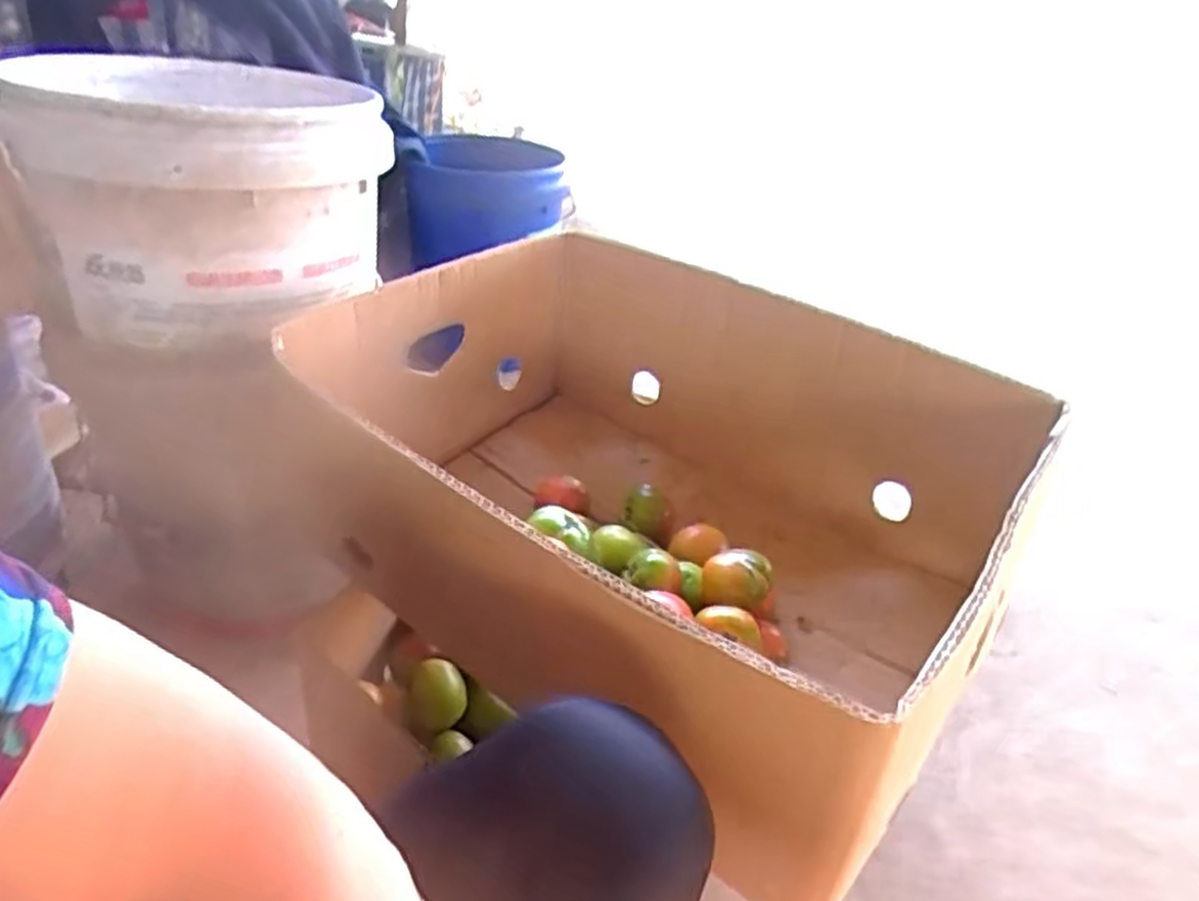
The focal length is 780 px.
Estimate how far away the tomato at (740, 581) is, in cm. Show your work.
Endpoints: (702, 583), (771, 583)
Real size ≈ 5.2 cm
Size in the image = 771 − 702 = 69 px
Distance from the camera = focal length × real size / size in the image = 780 × 5.2 / 69 = 58.8 cm
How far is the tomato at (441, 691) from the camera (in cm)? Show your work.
Endpoints: (437, 657), (437, 733)
Real size ≈ 6.8 cm
Size in the image = 733 − 657 = 76 px
Distance from the camera = focal length × real size / size in the image = 780 × 6.8 / 76 = 69.8 cm
